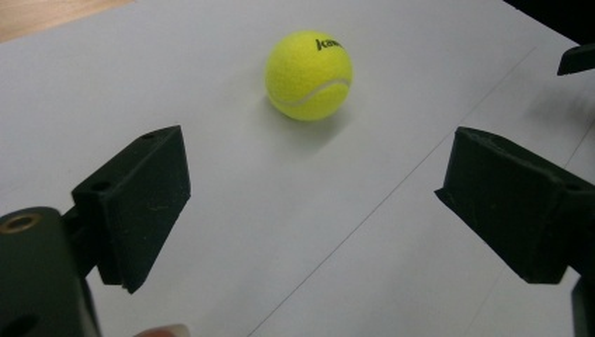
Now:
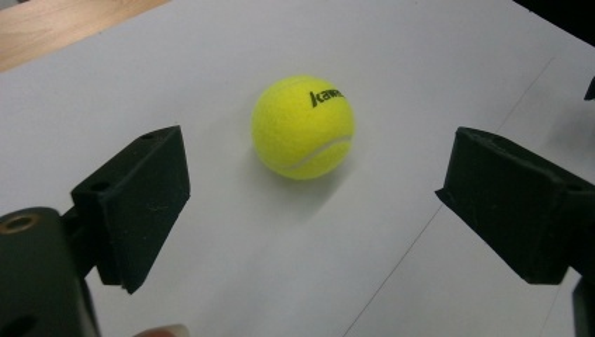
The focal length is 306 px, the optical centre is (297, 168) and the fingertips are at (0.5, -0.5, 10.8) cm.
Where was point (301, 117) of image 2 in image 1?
[308, 58]
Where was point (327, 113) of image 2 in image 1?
[330, 56]
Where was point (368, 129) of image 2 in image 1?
[365, 92]
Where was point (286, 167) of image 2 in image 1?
[294, 103]
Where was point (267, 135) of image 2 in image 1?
[278, 74]
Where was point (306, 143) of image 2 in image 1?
[311, 79]
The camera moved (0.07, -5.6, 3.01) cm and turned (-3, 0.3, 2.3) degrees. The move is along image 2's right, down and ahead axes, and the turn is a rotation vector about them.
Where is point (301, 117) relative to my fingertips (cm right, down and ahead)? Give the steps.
In image 1: (308, 58)
Lens distortion: small
Corrected for the turn = (308, 58) rotated by (3, -0.3, -2.3) degrees = (302, 39)
Disparity in y = 39 - 117 = -78 px
Pixels from centre = 39 - 168 = -129 px
Depth = (focal length * move down - pixels from centre * move ahead) / disparity = (306 * (-5.6) - (-129) * 3.01) / (-78) = (-1713.6 - (-388.29)) / (-78) = -1325.31 / (-78) = 17.0 cm
Right of the camera = (x - centre x) * depth / focal length = (301 - 297) * 17.0 / 306 = 0.2 cm
Down from the camera = (y - centre y) * depth / focal length = (117 - 168) * 17.0 / 306 = -2.8 cm
Offset = (right, down, depth) - fingertips = (0.2, -2.8, 17.0) - (0.5, -0.5, 10.8) = (-0.3, -2.3, 6.2) cm
Would closing now pinch that exact spot? no
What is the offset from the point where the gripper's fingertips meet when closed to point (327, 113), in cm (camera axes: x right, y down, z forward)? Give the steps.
In image 1: (330, 56)
Lens distortion: small
Corrected for the turn = (330, 56) rotated by (3, -0.3, -2.3) degrees = (324, 36)
Disparity in y = 36 - 113 = -77 px
Pixels from centre = 36 - 168 = -132 px
Depth = (focal length * move down - pixels from centre * move ahead) / disparity = (306 * (-5.6) - (-132) * 3.01) / (-77) = (-1713.6 - (-397.32)) / (-77) = -1316.28 / (-77) = 17.1 cm
Right of the camera = (x - centre x) * depth / focal length = (327 - 297) * 17.1 / 306 = 1.7 cm
Down from the camera = (y - centre y) * depth / focal length = (113 - 168) * 17.1 / 306 = -3.1 cm
Offset = (right, down, depth) - fingertips = (1.7, -3.1, 17.1) - (0.5, -0.5, 10.8) = (1.2, -2.6, 6.3) cm
Would closing now pinch that exact spot? no
